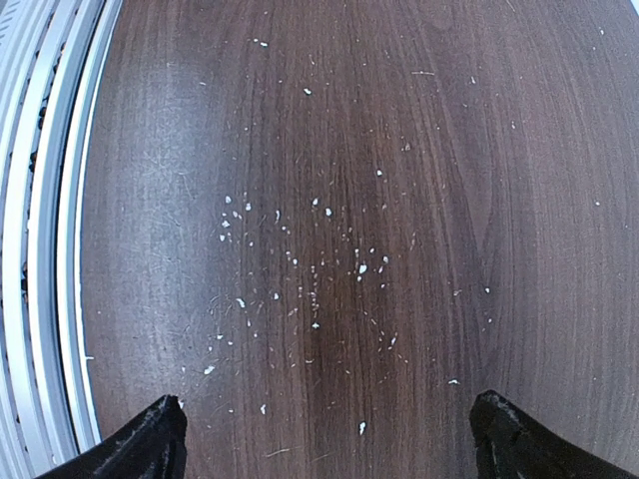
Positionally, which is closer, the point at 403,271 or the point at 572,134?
the point at 403,271

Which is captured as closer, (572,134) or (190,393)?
(190,393)

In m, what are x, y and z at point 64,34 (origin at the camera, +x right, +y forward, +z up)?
(-0.224, 0.194, 0.175)

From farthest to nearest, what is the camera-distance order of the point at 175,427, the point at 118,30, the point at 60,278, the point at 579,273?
the point at 579,273, the point at 118,30, the point at 60,278, the point at 175,427

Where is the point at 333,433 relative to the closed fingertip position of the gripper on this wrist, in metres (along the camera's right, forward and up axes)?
(0.004, 0.100, -0.071)

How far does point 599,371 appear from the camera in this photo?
221 mm

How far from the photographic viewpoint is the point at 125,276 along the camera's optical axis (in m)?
0.186

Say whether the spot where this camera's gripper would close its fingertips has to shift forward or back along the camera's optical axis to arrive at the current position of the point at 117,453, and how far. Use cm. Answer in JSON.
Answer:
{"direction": "back", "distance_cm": 3.5}

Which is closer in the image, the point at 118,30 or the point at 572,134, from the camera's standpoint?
the point at 118,30

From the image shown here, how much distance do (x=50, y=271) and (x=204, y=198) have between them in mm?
128

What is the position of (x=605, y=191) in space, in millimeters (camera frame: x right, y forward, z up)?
(263, 239, 43)

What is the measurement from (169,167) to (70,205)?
79mm

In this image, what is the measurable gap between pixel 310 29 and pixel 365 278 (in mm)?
183

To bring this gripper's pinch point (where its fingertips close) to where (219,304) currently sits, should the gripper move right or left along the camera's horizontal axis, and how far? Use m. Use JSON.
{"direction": "left", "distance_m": 0.064}

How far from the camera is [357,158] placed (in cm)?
21.1

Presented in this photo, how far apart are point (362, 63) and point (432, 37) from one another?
70 millimetres

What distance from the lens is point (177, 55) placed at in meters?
0.204

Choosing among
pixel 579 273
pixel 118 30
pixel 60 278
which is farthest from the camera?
pixel 579 273

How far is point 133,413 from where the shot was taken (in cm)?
17.6

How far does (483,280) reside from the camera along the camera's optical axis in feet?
0.701

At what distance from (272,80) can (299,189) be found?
7.9 centimetres

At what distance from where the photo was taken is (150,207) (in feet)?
0.632

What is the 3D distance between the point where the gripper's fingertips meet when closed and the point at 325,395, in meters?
0.111

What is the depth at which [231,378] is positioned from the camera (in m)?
0.188

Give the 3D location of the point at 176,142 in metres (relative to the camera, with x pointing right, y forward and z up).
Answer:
(-0.095, 0.198, 0.061)

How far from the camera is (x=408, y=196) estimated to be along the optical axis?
0.698 feet

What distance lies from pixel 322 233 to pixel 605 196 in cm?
26.7
